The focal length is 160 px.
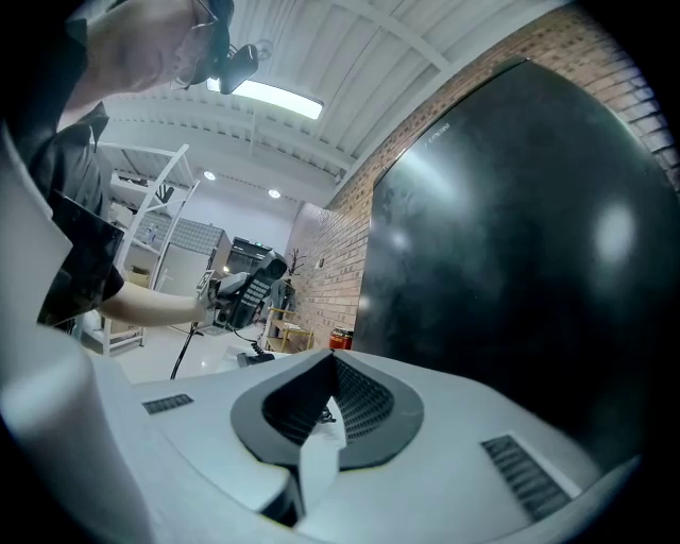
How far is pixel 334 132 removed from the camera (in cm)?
163.1

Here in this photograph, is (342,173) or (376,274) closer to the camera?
(376,274)

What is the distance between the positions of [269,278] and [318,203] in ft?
8.017

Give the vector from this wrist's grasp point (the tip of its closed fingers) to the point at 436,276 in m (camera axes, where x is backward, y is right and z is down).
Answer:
(-0.042, 0.108, -0.046)

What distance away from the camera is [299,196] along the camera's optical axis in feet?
7.845

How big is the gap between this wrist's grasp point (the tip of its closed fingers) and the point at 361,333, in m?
0.148

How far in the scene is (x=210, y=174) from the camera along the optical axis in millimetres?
3350

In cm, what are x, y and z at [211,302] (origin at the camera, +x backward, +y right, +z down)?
(-29.4, -27.1, 6.9)

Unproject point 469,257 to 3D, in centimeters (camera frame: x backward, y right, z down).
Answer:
(-12.0, 11.9, -1.1)

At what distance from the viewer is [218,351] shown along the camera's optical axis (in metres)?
1.790

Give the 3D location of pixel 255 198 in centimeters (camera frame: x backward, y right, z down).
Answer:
(-387.1, -220.7, -196.3)

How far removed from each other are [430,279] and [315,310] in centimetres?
148.8

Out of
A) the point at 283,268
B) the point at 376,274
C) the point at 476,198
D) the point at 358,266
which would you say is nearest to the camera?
the point at 476,198

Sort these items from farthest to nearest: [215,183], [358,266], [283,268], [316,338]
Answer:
[215,183]
[316,338]
[358,266]
[283,268]

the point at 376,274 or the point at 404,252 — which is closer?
the point at 404,252

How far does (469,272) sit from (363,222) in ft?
3.710

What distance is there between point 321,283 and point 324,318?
406 mm

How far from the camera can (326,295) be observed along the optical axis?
1418 millimetres

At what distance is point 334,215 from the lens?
190.9 centimetres

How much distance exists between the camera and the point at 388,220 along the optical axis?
25.4cm

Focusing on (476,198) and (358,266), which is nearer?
(476,198)

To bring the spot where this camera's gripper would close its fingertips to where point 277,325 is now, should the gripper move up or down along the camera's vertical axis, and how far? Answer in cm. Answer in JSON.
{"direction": "down", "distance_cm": 50.1}

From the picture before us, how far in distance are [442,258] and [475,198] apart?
69 mm

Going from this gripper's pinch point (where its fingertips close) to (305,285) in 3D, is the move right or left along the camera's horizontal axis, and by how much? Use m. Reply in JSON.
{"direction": "left", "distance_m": 0.412}

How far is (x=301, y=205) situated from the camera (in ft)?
14.072

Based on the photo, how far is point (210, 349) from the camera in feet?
5.759

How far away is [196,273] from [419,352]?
296.9 centimetres
